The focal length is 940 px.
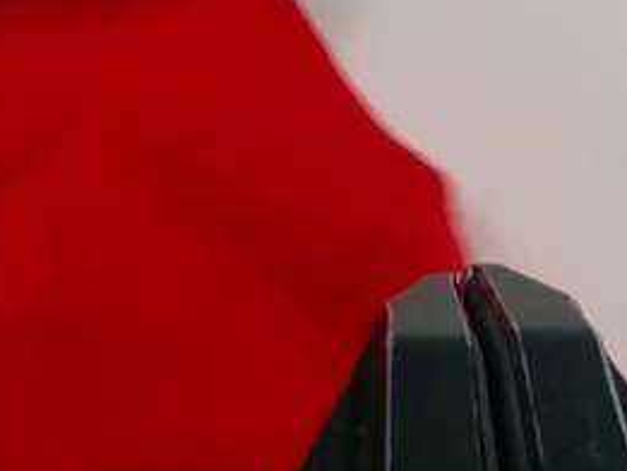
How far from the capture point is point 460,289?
8.7 cm

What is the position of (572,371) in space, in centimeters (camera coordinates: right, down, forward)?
(1.9, 1.0, 6.9)

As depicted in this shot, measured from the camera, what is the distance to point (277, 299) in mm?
152

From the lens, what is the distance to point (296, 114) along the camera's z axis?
0.614 feet

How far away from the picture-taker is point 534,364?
7.0 cm

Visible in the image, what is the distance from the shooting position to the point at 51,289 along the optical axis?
0.17 metres

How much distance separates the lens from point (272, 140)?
7.15 inches

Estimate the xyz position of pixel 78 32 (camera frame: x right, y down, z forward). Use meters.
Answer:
(-0.053, -0.047, 0.221)

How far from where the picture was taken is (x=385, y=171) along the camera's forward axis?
0.547 ft

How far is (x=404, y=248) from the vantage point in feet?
0.49

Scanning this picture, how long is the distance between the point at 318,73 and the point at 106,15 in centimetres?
5.9

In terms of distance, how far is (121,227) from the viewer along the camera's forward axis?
174mm

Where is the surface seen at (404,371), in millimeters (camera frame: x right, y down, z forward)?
(7, 10, 71)
